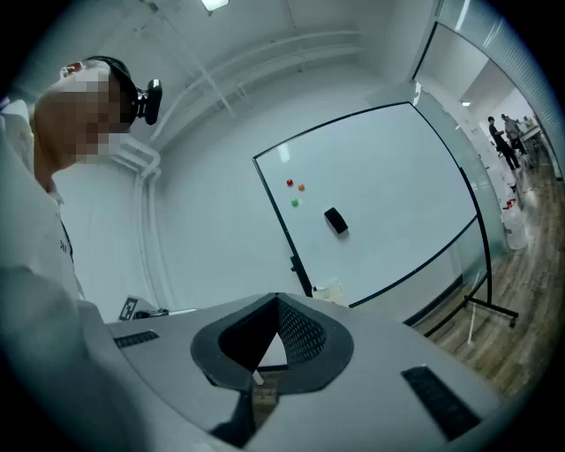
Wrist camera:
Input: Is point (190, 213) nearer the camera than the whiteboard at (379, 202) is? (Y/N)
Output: N
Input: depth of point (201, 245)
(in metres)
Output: 1.276 metres
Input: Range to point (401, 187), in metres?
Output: 0.501 metres
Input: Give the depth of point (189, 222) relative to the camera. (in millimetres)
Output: 1367 millimetres
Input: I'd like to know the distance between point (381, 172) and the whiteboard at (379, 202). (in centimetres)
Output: 15.5 centimetres
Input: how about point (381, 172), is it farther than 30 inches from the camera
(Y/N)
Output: N
